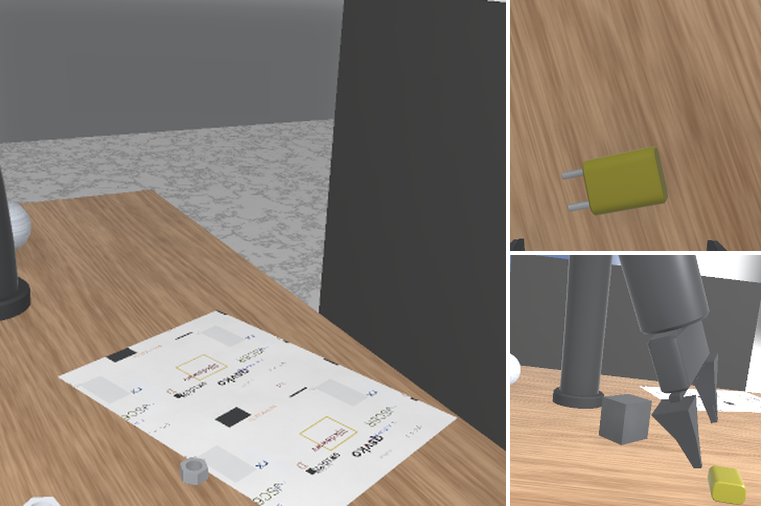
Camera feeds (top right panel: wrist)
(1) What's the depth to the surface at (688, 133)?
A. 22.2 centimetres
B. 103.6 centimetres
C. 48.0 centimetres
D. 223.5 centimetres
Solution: A
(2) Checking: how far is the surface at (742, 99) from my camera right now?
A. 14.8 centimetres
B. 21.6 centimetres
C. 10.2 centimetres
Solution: B
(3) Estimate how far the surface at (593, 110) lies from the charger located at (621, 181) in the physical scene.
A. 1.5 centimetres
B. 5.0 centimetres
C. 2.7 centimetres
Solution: B
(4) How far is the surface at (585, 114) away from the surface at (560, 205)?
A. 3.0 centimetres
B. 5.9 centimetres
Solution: B
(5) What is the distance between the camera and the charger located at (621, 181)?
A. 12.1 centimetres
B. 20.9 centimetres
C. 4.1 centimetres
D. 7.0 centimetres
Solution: B
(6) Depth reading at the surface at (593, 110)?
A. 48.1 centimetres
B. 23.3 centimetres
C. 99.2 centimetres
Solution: B
